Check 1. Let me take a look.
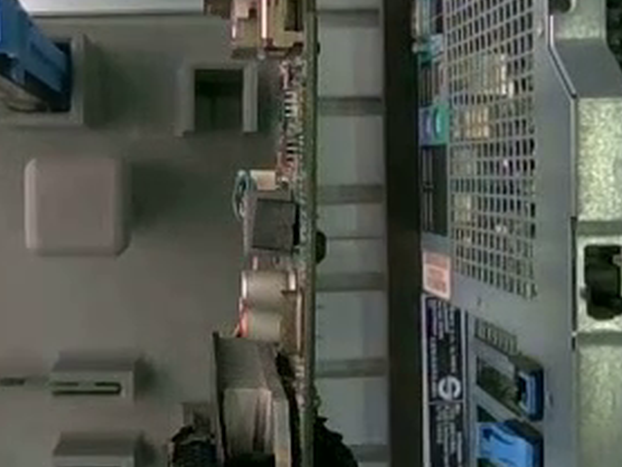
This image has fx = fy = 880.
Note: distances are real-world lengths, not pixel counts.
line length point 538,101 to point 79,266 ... 8.5 inches
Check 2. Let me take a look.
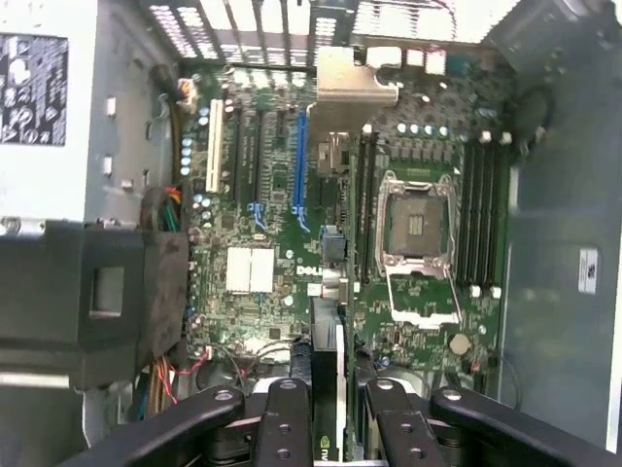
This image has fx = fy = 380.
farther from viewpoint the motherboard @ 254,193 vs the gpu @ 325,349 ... the motherboard
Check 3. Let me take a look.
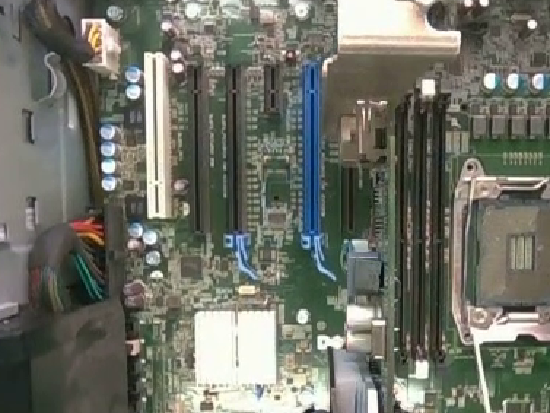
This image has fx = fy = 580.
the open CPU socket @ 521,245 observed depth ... 12.0 inches
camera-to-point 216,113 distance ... 12.7 inches
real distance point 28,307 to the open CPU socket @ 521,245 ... 9.8 inches
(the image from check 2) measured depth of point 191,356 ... 14.6 inches
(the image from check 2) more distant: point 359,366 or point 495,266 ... point 495,266
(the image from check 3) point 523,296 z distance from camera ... 12.0 inches
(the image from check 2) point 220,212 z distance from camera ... 14.5 inches
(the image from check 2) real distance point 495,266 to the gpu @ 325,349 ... 11.9 inches
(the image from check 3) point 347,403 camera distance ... 5.4 inches
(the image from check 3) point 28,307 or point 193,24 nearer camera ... point 28,307
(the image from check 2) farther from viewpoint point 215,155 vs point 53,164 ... point 215,155
